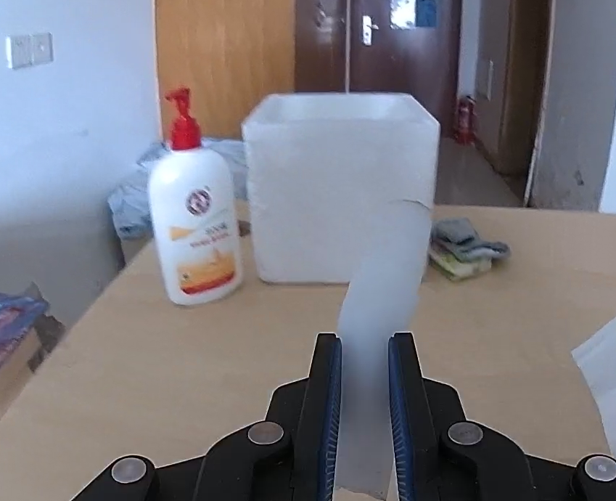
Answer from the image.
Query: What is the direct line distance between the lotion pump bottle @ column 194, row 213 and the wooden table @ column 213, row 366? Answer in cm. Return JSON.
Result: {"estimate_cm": 12.8}
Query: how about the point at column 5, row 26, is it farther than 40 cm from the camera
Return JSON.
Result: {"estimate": true}
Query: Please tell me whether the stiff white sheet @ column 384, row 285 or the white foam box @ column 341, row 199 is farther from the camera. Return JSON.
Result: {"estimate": "white foam box"}
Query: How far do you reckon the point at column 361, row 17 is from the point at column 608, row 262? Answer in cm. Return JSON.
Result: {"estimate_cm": 375.6}
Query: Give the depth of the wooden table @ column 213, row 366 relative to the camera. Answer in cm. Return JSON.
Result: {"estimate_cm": 33.7}
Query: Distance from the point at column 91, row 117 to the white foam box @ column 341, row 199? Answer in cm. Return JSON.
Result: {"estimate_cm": 120.3}
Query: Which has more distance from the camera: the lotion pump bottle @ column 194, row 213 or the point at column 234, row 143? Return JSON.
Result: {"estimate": "point at column 234, row 143"}
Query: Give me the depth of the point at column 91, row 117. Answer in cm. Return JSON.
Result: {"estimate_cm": 126.9}
